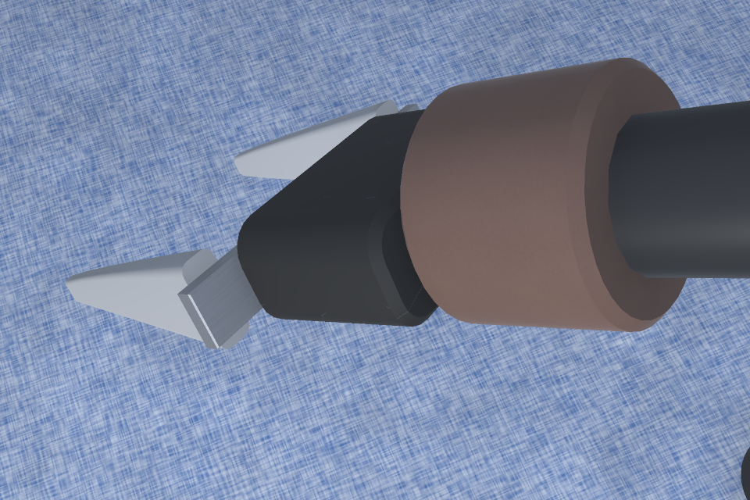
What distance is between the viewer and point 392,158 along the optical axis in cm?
27.5

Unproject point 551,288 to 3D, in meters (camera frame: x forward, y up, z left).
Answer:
(0.222, -0.009, -0.042)

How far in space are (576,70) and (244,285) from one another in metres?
0.12

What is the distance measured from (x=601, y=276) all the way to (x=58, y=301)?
0.54 m

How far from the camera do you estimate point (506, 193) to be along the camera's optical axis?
22.0 cm

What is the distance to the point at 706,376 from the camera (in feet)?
2.16

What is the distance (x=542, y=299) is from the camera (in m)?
0.23

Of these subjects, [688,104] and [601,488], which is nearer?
[601,488]

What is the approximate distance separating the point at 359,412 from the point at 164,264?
15.11 inches

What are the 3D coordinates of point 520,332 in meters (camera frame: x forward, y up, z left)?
(0.671, -0.060, -0.106)

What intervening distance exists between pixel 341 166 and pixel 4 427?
455 mm

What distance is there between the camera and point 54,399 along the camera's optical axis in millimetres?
647

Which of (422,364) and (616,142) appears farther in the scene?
(422,364)

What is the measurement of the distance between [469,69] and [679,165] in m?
0.57

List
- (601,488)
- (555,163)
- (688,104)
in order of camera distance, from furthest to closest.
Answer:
(688,104), (601,488), (555,163)

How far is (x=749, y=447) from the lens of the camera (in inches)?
25.01

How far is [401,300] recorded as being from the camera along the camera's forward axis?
24.6cm

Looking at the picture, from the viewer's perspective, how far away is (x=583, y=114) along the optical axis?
21.3 centimetres

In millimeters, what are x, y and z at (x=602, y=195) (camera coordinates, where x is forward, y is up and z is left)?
(215, 13, -53)

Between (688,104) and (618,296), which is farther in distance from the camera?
(688,104)

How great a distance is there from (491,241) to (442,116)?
39mm

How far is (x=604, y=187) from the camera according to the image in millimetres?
216

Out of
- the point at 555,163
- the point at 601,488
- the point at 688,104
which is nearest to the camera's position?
the point at 555,163
